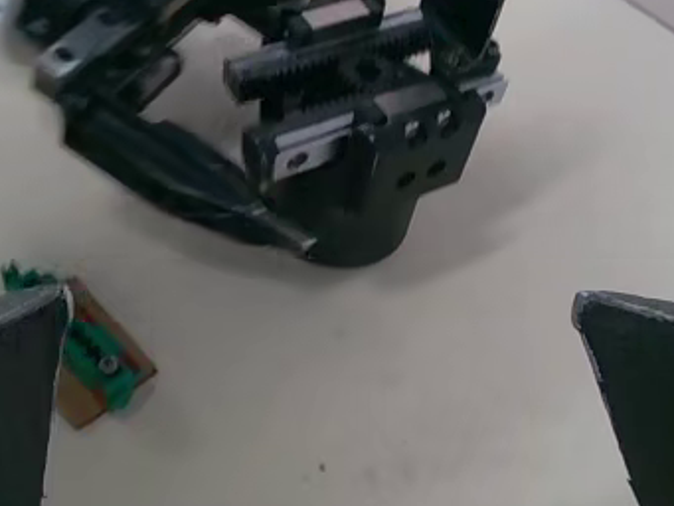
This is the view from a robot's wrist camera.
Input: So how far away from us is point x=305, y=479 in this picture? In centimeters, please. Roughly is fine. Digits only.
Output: 20
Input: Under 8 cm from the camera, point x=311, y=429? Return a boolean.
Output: false
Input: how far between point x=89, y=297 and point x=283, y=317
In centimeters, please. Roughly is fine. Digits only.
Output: 5
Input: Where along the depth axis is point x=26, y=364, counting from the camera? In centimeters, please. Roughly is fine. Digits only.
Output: 8
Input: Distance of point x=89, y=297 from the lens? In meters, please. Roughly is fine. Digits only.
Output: 0.21
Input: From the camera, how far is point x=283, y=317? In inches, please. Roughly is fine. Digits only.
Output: 9
